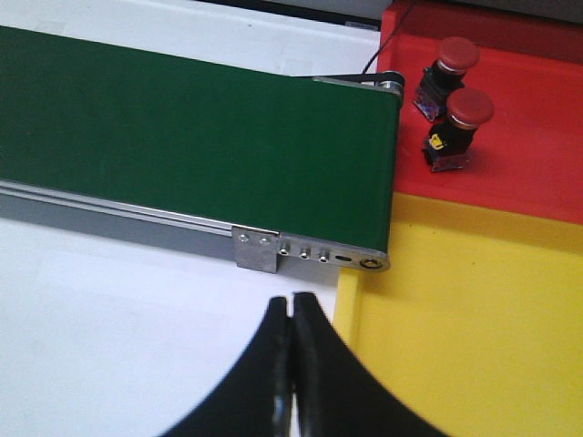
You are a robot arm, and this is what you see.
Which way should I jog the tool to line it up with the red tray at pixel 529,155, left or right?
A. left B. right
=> B
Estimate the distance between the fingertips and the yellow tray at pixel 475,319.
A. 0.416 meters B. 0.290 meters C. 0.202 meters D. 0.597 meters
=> B
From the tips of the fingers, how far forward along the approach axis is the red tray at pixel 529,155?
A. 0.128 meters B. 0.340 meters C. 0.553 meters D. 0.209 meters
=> B
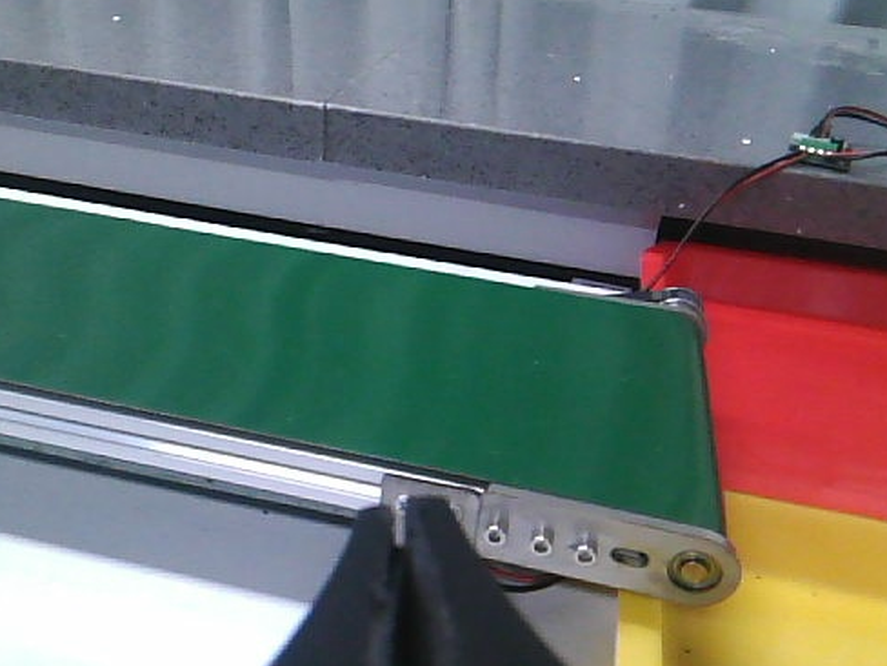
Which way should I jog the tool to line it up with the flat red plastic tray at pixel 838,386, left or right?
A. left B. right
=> B
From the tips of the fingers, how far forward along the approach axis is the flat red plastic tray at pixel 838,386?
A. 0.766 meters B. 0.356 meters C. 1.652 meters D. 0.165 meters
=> B
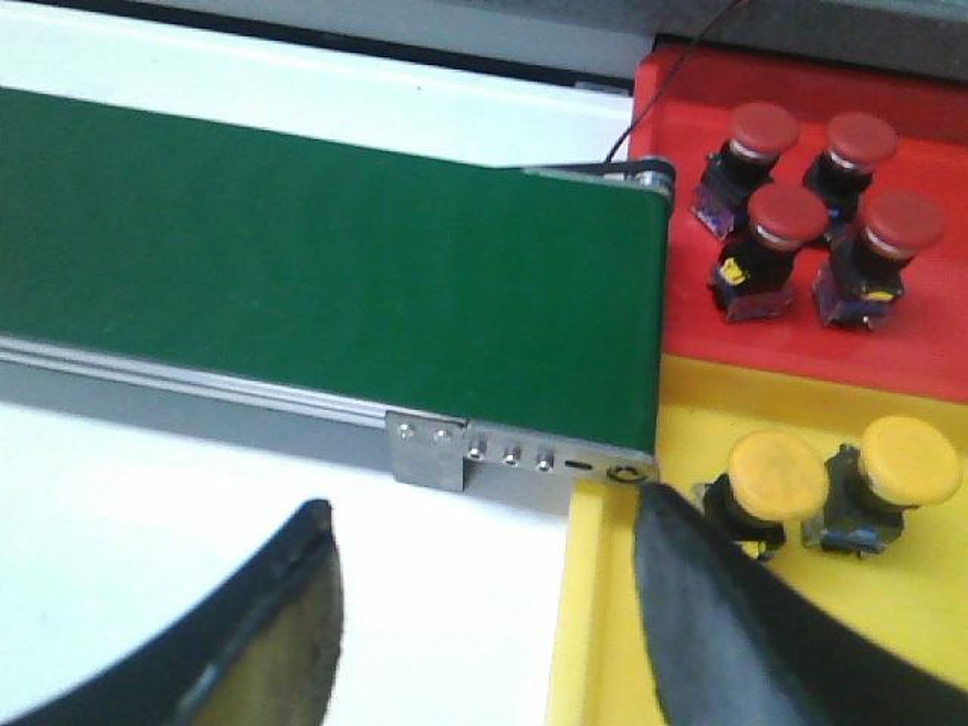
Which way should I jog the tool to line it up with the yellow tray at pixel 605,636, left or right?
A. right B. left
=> A
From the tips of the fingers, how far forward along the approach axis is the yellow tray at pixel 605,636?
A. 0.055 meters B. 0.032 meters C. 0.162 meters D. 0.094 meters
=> C
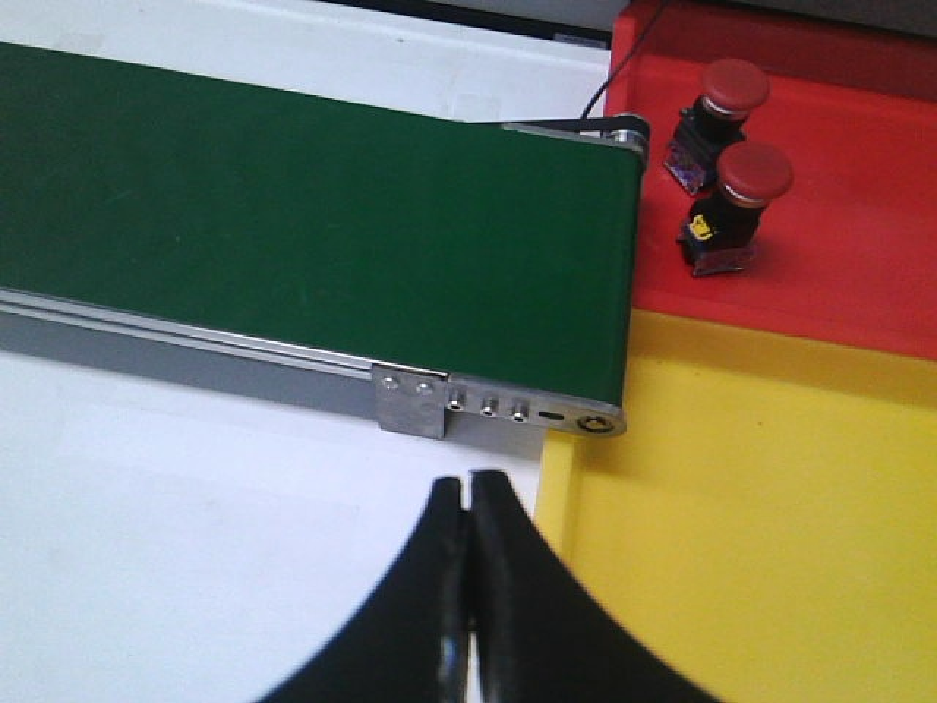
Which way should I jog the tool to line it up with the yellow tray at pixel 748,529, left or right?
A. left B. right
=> B
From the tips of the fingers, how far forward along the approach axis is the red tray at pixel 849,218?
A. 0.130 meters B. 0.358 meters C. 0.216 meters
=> B
